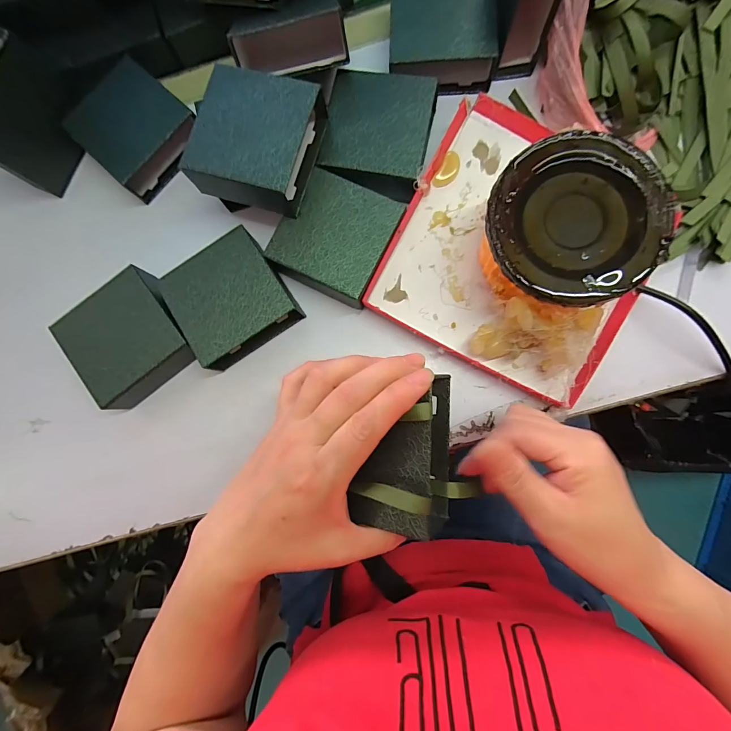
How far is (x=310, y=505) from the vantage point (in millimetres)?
198

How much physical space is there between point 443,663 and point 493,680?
2.7cm

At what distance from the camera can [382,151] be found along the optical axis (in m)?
0.307

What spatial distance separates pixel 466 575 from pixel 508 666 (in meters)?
0.146

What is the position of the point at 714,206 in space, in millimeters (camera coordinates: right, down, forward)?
(288, -131, 296)

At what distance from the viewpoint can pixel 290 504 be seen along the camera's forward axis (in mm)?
198

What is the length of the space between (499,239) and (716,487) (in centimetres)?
112.3

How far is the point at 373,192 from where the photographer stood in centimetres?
30.3

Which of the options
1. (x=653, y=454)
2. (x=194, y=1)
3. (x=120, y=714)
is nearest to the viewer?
(x=120, y=714)

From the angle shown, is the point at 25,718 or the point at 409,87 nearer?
the point at 409,87

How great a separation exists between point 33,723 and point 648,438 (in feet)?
3.614

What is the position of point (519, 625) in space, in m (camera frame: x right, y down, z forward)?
(0.094, 0.159, 0.220)

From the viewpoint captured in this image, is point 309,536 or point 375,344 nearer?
point 309,536

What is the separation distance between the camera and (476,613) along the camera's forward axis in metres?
0.235

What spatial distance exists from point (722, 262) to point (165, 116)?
501 millimetres

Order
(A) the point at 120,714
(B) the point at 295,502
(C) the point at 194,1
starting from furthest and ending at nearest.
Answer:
(C) the point at 194,1
(A) the point at 120,714
(B) the point at 295,502

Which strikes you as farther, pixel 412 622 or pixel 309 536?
pixel 412 622

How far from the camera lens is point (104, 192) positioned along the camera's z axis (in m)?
0.367

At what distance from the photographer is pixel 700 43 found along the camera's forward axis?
0.996 feet

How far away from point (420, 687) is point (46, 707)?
82.8 cm

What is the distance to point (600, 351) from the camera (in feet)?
0.961

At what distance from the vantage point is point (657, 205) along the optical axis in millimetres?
236

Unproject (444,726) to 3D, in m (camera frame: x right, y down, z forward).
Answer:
(0.039, 0.176, 0.176)
